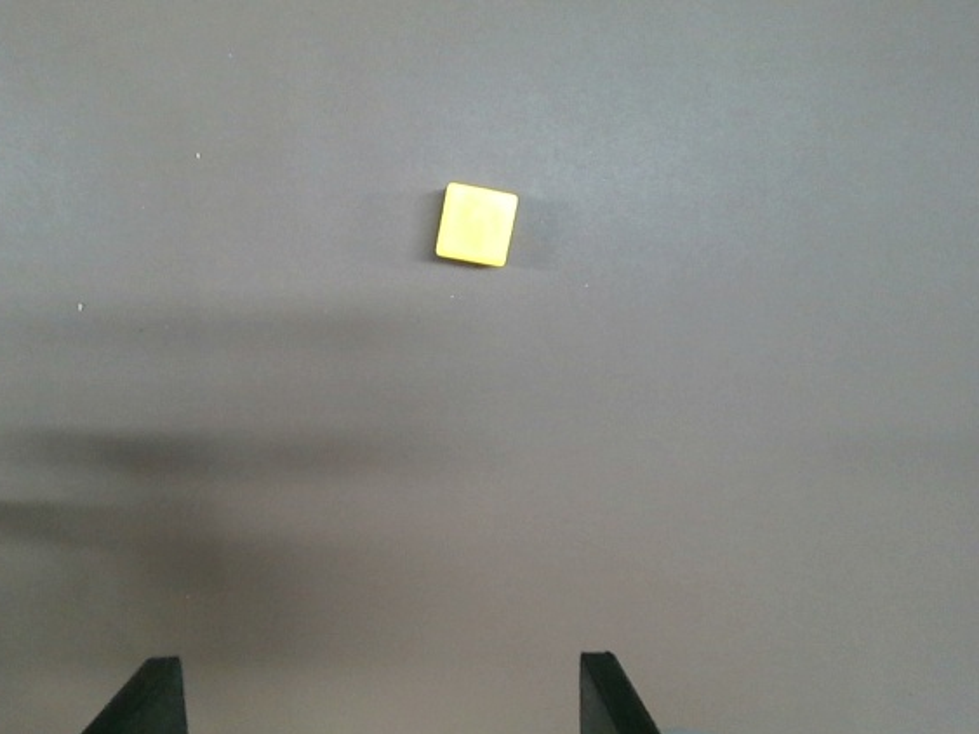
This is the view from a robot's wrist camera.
**Question:** I need the width of the yellow block at (479, 225). Answer in a sentence.
**Answer:** A gripper closing on the yellow block at (479, 225) needs an opening of about 2.1 inches.

